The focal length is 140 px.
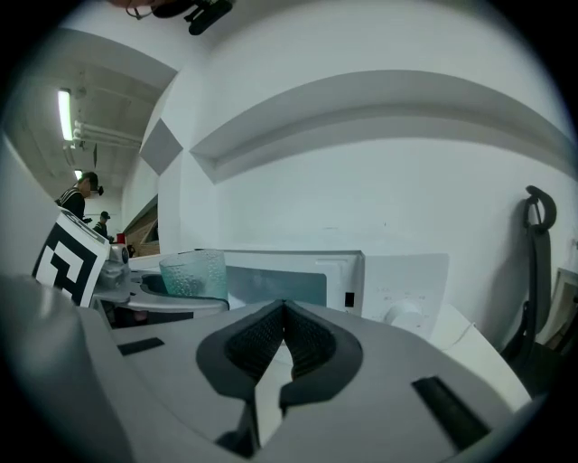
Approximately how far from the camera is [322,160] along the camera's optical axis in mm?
439

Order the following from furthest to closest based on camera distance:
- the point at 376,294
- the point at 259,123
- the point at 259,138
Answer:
the point at 259,138, the point at 259,123, the point at 376,294

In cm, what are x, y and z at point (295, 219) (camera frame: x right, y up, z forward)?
(2.6, 4.6, 48.9)

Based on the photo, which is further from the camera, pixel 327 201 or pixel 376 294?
pixel 327 201

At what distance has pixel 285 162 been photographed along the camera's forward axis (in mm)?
495

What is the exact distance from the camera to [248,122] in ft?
1.434

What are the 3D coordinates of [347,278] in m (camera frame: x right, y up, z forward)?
(0.073, -0.058, 0.158)

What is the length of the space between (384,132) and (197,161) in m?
0.824

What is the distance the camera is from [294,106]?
379 mm

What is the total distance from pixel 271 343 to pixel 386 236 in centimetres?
43.5

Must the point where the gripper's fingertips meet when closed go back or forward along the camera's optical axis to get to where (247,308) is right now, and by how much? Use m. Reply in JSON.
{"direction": "back", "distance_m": 0.019}

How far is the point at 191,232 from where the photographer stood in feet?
1.811

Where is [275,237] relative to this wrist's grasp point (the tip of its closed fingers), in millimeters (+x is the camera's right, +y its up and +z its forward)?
(-46, 32, 419)

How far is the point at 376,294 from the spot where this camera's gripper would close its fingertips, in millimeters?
97

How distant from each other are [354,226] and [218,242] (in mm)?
635

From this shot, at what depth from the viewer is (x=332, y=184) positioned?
0.432 metres

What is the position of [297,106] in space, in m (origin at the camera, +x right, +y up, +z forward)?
(0.032, 0.442, 0.379)

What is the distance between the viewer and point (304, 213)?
0.475 m

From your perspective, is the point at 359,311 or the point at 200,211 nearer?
the point at 359,311

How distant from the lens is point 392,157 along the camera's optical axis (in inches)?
13.65

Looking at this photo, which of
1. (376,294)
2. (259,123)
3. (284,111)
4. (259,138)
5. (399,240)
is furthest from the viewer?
(259,138)

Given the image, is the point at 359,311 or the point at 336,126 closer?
the point at 359,311

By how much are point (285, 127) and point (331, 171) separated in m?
0.283

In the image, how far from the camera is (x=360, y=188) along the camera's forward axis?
397 mm

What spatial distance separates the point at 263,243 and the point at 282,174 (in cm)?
28.7

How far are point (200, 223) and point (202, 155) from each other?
36.4 cm

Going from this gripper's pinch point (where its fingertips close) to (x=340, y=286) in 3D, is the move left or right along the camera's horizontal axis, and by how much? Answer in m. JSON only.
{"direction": "right", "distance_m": 0.074}
